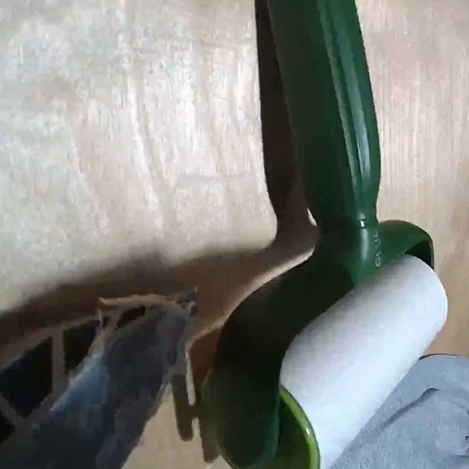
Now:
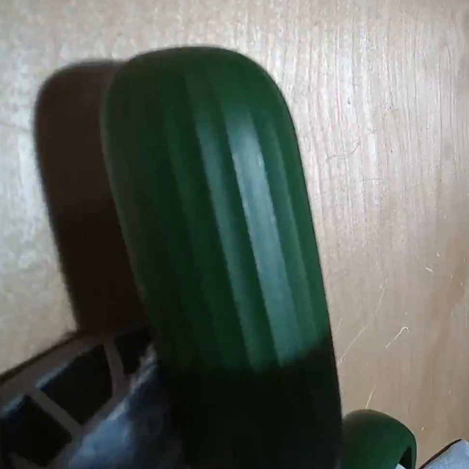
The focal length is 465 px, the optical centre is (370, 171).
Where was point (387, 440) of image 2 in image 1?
[419, 245]
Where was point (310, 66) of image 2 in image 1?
[381, 0]
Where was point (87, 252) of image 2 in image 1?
[264, 63]
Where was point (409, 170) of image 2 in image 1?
[441, 104]
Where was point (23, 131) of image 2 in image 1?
out of view
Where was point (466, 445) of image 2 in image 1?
out of view
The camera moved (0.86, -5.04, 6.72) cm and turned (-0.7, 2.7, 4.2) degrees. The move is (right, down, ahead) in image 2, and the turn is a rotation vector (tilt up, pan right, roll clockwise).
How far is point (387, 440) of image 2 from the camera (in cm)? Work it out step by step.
In image 1: (419, 245)
Lens distortion: too large to triangulate
Estimated depth ≈ 13.0 cm
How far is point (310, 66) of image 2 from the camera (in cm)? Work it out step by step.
In image 1: (381, 0)
Lens distortion: small
Corrected for the turn = (381, 0) rotated by (0.7, -2.7, -4.2) degrees = (346, -6)
Shift in y = -6 − 66 = -72 px
Pixels from centre = -6 − 171 = -177 px
Depth = (focal length × move down − pixels from centre × move ahead) ÷ shift = (465 × (-5.04) − (-177) × 6.72) ÷ (-72) = (-2343.6 − (-1189.44)) ÷ (-72) = -1154.16 ÷ (-72) = 16.0 cm
